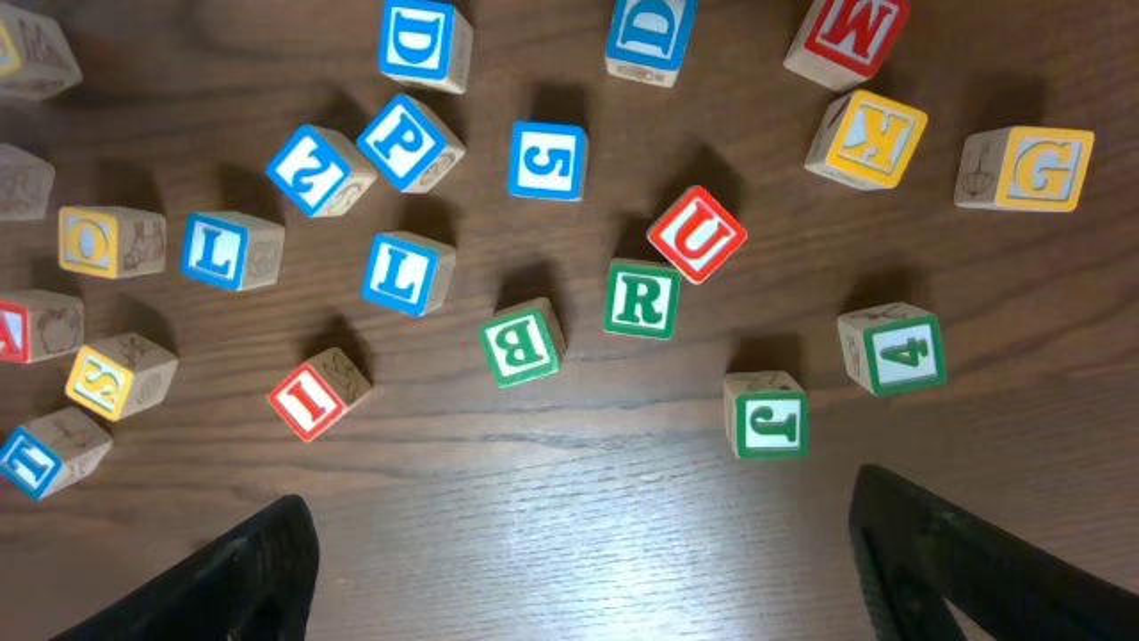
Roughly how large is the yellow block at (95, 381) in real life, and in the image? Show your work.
Physical size ≈ 2.9 cm
Endpoints: (72, 370), (125, 396)
Size in pixels = √((125 − 72)² + (396 − 370)²) = 59 px
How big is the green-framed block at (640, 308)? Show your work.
Physical size ≈ 3.2 cm
Endpoints: (637, 337), (647, 263)
Size in pixels = √((647 − 637)² + (337 − 263)²) = 75 px
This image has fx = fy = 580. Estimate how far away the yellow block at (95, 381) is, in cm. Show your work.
Distance = focal length × physical size / size in pixels = 580 × 2.9 / 59 = 28.5 cm
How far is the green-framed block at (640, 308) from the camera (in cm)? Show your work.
Distance = focal length × physical size / size in pixels = 580 × 3.2 / 75 = 24.7 cm
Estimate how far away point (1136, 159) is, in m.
0.24
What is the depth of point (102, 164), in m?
0.29
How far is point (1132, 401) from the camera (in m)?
0.26
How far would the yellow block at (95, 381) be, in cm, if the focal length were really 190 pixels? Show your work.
Distance = focal length × physical size / size in pixels = 190 × 2.9 / 59 = 9.3 cm
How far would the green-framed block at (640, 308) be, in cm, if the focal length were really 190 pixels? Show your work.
Distance = focal length × physical size / size in pixels = 190 × 3.2 / 75 = 8.1 cm
